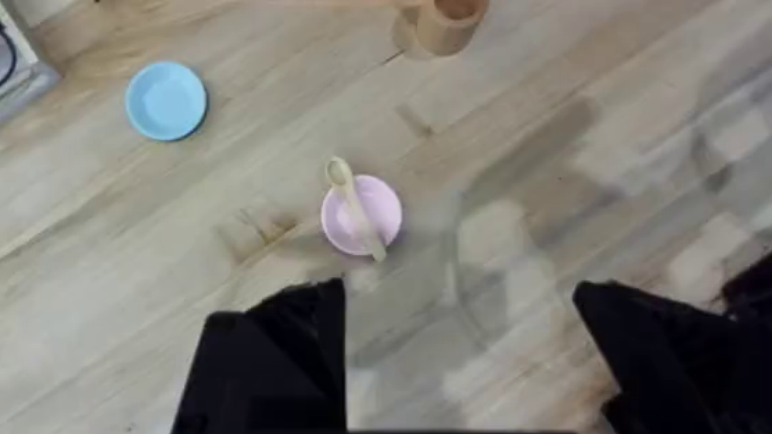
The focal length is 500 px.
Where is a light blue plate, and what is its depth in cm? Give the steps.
Position in the image: (167, 99)
Edge pixels: (138, 73), (194, 129)
Size in the image = √((194 − 138)² + (129 − 73)²) = 79 px
True size ≈ 7.9 cm
Depth = focal length × true size ÷ size in the image = 500 × 7.9 ÷ 79 = 50.0 cm
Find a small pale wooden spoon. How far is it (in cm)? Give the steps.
Position in the image: (340, 174)
Edge pixels: (331, 158), (381, 260)
Size in the image = √((381 − 331)² + (260 − 158)²) = 114 px
True size ≈ 11.3 cm
Depth = focal length × true size ÷ size in the image = 500 × 11.3 ÷ 114 = 49.6 cm
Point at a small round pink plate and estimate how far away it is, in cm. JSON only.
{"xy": [380, 200], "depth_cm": 49.9}
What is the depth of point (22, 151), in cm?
50.5
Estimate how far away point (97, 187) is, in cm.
50.4
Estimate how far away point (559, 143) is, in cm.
51.2
